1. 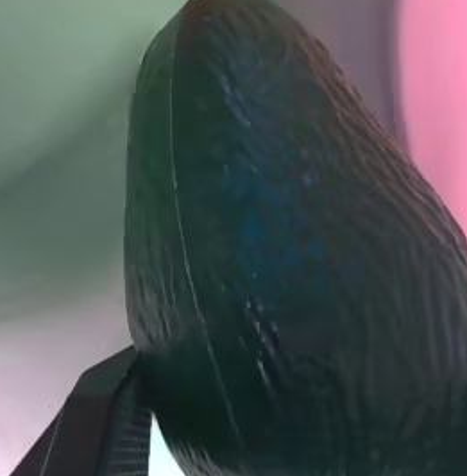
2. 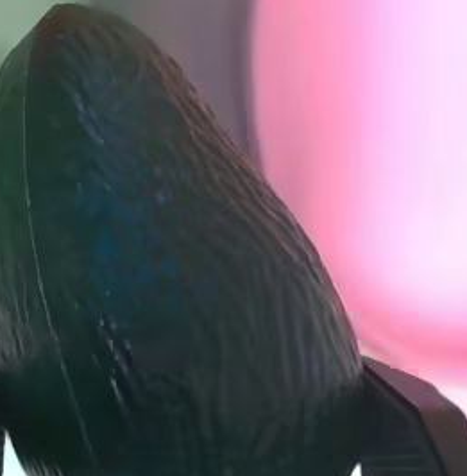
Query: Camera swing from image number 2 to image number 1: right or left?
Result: left
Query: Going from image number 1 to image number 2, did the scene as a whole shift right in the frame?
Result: no
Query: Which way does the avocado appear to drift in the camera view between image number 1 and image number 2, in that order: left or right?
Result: left
